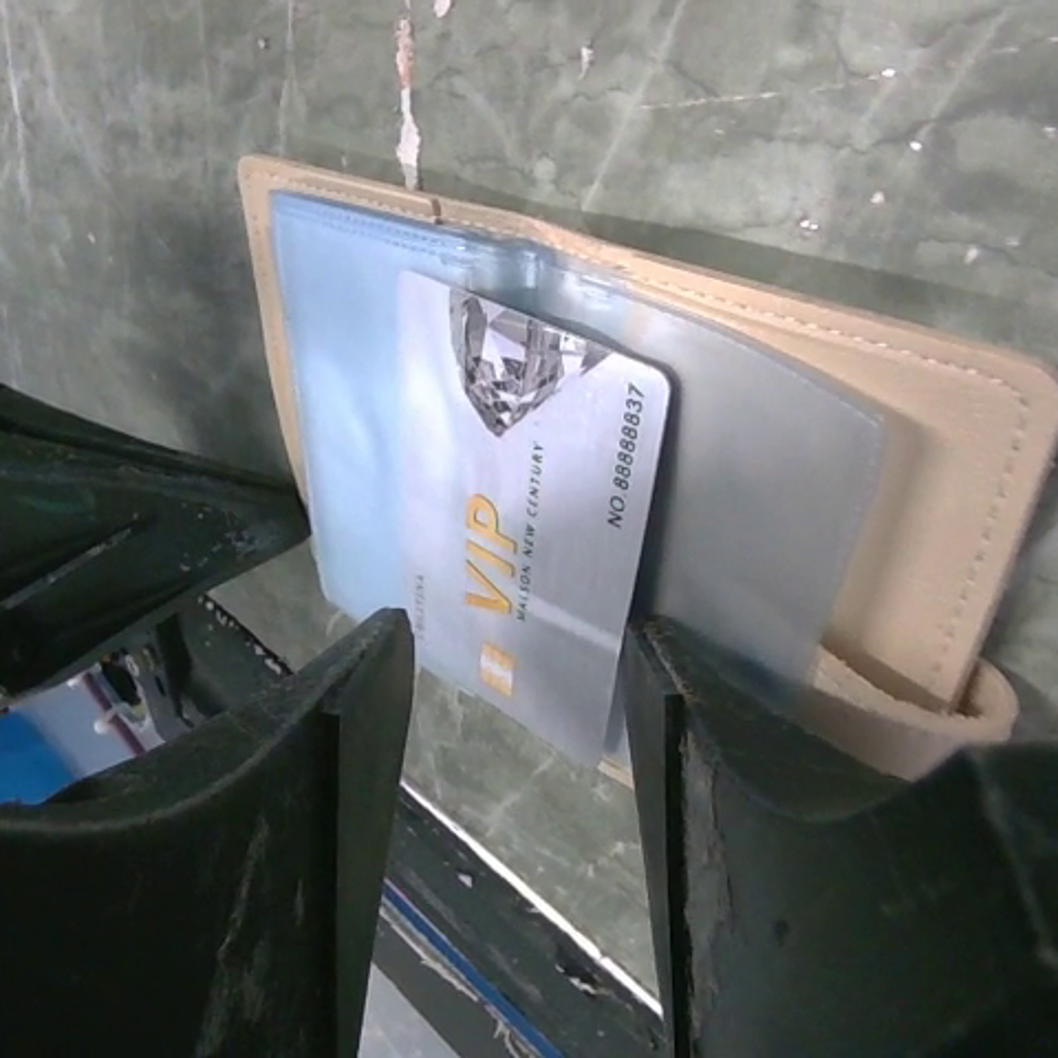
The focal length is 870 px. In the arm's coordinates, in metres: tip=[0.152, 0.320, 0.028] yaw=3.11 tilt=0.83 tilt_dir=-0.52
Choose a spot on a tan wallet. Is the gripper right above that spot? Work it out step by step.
Tan wallet: at (904, 693)
Spot straight below the gripper: (558, 606)
Offset right in the picture ≈ 0.058 m
Offset up in the picture ≈ 0.010 m (as if seen from straight overhead; perspective puts the point's pixel below the landing spot)
Picture right, in the arm's axes = (cos(yaw), sin(yaw)) = (cos(3.11), sin(3.11)) = (-1.000, 0.032)
Picture up, in the arm's axes = (-sin(yaw), cos(yaw)) = (-0.032, -1.000)
Move = offset right · picture right + offset up · picture up = 0.058 · (-1.000, 0.032) + 0.010 · (-0.032, -1.000) = (-0.058, -0.008) m
New position = tip + move = (0.152, 0.320) + (-0.058, -0.008) = (0.094, 0.312) m
Distance to move = √((-0.058)² + (-0.008)²) = 0.059 m
Lined up (within 0.02 m)? 0.059 ≥ 0.02, so no
